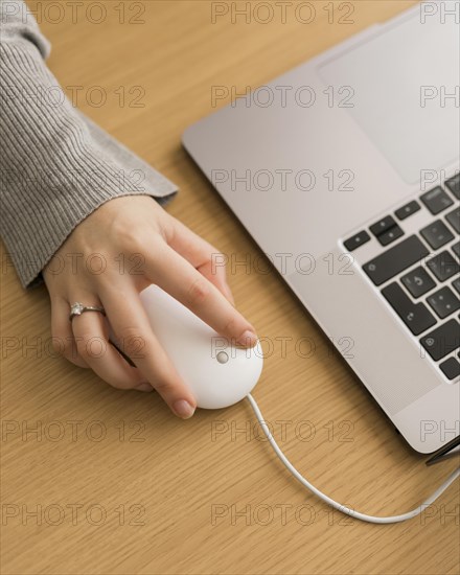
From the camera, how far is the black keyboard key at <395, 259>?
67.3 cm
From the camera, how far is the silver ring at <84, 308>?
66.5 cm
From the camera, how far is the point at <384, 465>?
65.0 cm
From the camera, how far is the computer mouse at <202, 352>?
64.3 cm
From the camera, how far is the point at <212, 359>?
64.2 cm
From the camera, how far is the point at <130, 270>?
66.9 cm
